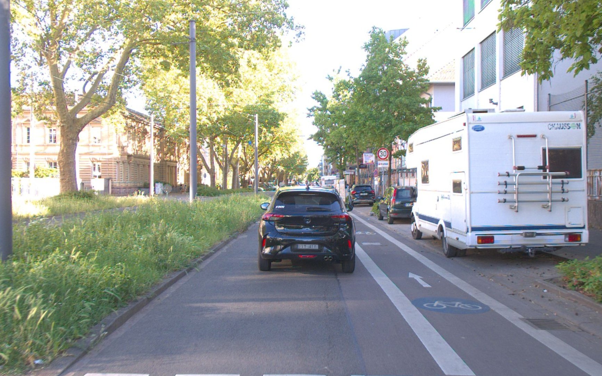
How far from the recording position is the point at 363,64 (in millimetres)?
29820

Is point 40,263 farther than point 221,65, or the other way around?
point 221,65

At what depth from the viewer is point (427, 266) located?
11336mm

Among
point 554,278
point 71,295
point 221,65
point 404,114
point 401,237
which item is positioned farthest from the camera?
point 221,65

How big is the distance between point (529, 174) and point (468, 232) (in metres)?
1.49

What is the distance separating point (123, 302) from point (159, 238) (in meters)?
3.06

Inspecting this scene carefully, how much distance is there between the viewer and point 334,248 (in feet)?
29.6

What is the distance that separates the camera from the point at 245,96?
76.5m

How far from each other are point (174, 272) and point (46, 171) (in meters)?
55.2

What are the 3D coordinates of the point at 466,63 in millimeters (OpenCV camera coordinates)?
(9043, -6453, 30347)

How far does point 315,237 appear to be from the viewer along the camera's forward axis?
8994 mm

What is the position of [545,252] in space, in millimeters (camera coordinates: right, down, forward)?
(4325, 1088, 9861)

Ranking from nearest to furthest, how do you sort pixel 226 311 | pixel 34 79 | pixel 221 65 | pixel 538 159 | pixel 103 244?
pixel 226 311
pixel 103 244
pixel 538 159
pixel 221 65
pixel 34 79

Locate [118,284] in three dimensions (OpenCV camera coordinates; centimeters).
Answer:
(-210, 106, 657)

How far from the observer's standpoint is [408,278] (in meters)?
9.91

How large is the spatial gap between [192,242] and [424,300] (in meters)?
4.80

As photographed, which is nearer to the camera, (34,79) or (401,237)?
(401,237)

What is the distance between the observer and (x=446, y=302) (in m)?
7.88

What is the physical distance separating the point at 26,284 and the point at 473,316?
5.21 meters

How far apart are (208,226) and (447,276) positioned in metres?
6.75

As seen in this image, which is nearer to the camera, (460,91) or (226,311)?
(226,311)

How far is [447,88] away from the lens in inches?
1474

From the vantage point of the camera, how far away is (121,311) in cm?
643
